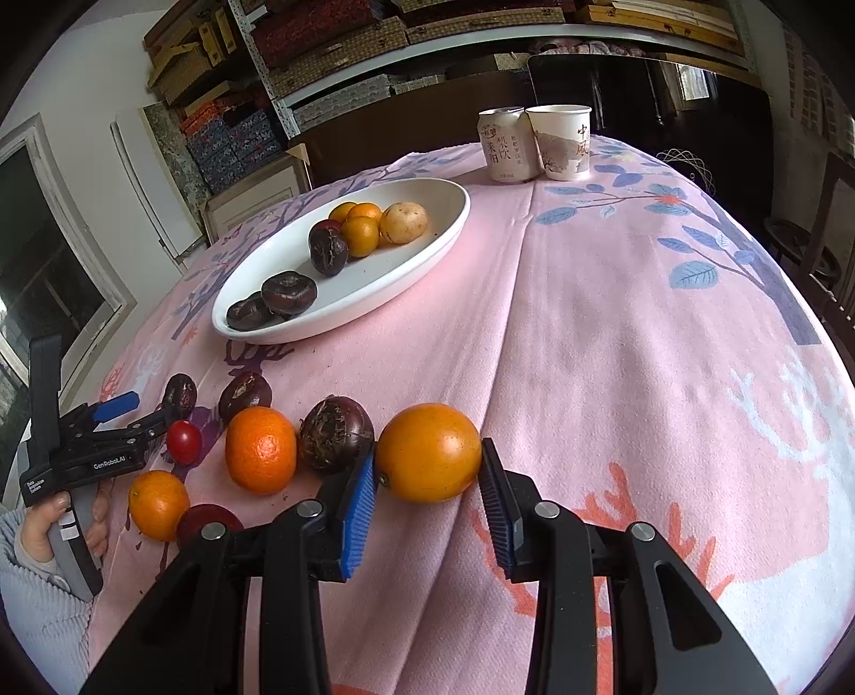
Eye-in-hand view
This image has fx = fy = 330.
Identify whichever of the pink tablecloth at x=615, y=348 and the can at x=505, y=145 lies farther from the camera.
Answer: The can lies farther out.
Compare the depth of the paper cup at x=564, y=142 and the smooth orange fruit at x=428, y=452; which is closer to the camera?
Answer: the smooth orange fruit
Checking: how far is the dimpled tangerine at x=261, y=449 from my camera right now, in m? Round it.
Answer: Its depth is about 0.14 meters.
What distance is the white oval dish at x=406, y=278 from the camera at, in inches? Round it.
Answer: Estimated at 8 inches.
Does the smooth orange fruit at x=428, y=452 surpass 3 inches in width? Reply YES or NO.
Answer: NO
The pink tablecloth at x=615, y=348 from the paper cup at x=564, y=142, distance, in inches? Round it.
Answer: It comes to 10 inches.
